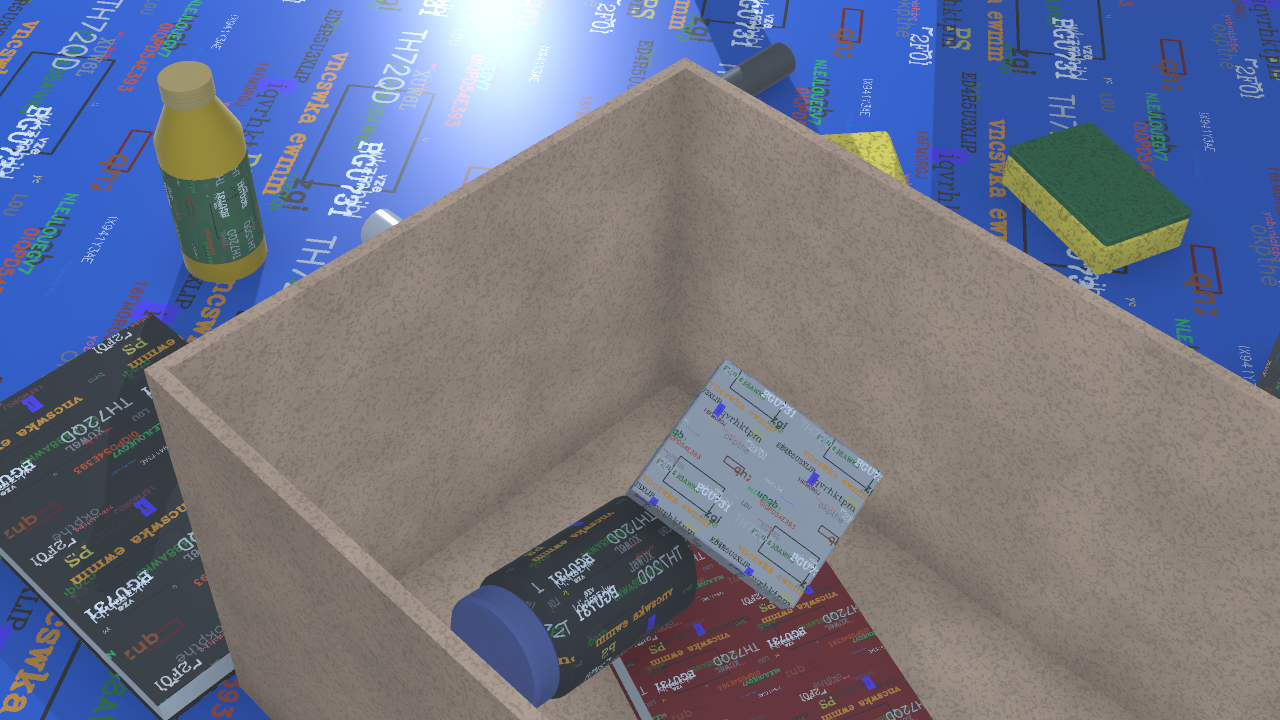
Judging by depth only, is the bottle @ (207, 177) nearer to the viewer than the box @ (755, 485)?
No

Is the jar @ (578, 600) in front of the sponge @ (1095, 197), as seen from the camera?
Yes

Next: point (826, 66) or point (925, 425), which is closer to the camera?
Point (925, 425)

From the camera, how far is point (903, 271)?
Approx. 0.702 meters

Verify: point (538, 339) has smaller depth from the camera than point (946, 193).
Yes

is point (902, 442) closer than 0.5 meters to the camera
No

